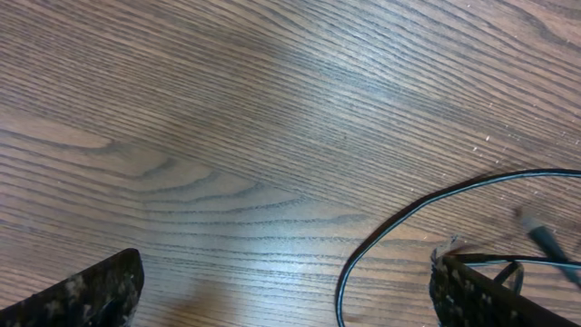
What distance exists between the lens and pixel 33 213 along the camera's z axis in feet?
0.69

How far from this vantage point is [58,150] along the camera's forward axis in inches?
7.79

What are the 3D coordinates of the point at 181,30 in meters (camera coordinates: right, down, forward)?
(-0.068, -0.082, 0.180)

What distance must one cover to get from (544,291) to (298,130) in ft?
0.80

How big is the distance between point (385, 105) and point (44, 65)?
0.717 ft

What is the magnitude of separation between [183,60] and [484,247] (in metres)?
0.26

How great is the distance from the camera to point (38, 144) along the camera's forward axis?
0.645ft

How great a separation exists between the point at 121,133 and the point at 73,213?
73mm

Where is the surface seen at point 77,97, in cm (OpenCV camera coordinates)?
(-13.8, -4.3, 18.9)

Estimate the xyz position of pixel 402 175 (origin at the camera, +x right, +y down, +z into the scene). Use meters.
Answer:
(0.079, 0.008, 0.210)

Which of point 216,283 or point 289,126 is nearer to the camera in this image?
point 289,126

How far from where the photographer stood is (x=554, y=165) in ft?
0.69

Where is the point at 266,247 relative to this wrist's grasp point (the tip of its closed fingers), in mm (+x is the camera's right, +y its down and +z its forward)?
(-18, 29, 127)

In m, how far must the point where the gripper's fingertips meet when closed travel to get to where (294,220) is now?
0.12

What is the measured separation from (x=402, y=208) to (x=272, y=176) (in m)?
0.10

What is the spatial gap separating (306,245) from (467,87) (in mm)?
157

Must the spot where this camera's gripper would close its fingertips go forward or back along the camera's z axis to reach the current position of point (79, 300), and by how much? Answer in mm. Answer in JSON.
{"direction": "back", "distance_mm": 28}

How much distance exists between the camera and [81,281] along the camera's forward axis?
0.228ft

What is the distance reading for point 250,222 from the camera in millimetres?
216

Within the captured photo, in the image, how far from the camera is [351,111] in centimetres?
19.6

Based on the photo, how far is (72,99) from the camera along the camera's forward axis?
18.9 centimetres

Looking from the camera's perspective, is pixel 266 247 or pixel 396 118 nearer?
pixel 396 118

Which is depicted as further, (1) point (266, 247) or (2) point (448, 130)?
(1) point (266, 247)

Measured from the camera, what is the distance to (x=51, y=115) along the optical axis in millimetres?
191

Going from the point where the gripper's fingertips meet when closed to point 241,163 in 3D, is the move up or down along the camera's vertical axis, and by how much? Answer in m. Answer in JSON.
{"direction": "up", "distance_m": 0.034}
